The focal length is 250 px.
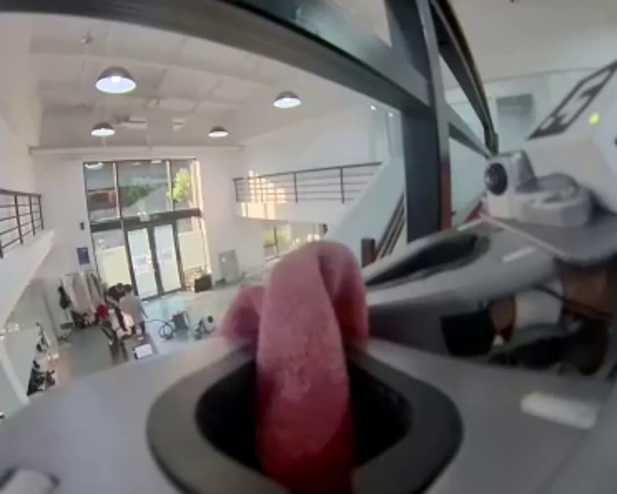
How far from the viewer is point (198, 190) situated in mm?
7119

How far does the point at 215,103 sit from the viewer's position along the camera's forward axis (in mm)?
5708

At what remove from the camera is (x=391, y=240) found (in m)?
3.464

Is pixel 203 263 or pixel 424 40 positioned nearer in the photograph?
pixel 424 40

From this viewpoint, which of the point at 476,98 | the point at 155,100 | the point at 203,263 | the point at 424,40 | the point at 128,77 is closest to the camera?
the point at 424,40

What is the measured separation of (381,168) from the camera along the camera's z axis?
3533mm

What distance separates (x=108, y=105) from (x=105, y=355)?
564.9 centimetres

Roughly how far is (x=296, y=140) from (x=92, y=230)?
5945 millimetres

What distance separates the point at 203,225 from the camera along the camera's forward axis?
731.3 cm

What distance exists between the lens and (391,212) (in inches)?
140.07

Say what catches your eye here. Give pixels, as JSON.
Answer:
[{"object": "cloth", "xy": [305, 358]}]

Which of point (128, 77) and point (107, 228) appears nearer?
point (128, 77)

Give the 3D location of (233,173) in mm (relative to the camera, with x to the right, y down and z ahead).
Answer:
(-2418, -2337, 7579)

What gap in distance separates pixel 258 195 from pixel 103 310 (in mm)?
5325

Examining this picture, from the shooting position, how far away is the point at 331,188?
5621mm

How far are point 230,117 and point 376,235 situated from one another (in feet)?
19.361

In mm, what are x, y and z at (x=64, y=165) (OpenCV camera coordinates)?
(-5964, -1764, 4290)

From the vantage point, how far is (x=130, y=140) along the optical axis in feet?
17.332
